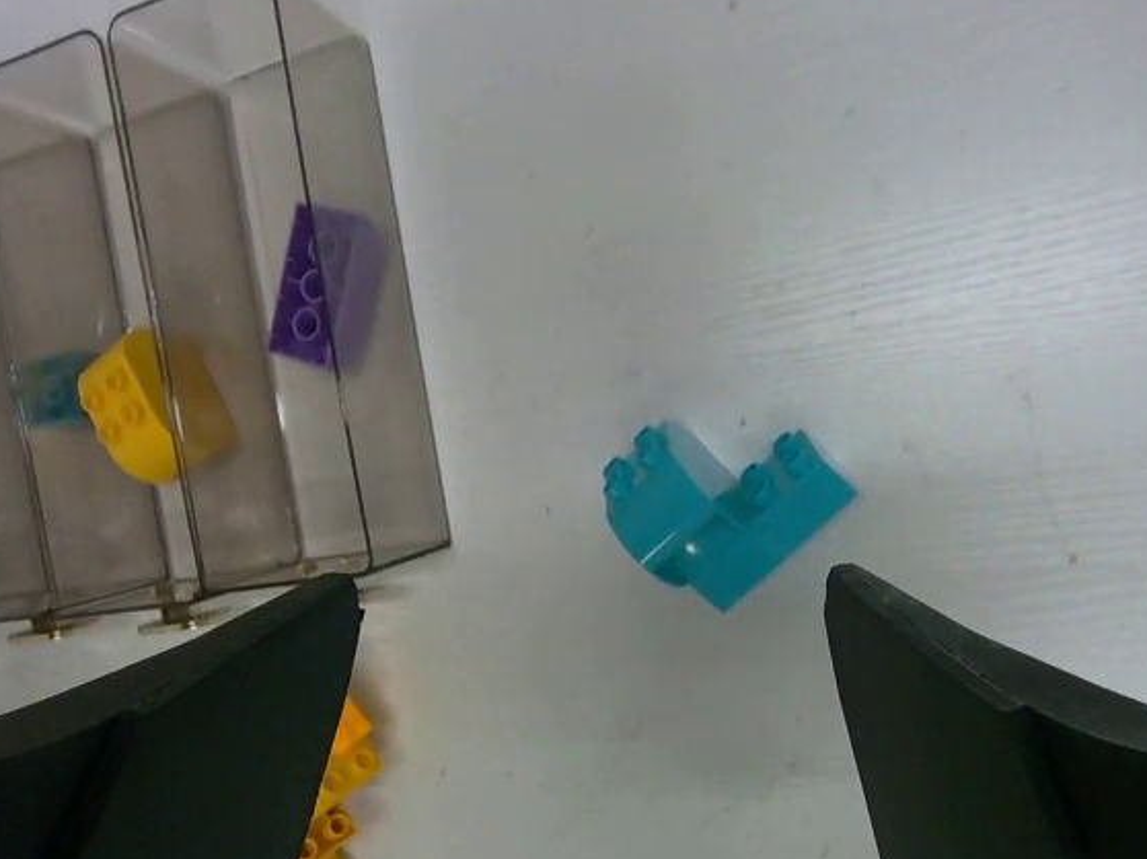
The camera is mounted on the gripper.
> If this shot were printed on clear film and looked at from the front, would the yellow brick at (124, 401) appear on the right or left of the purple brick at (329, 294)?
left
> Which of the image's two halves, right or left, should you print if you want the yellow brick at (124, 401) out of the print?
right
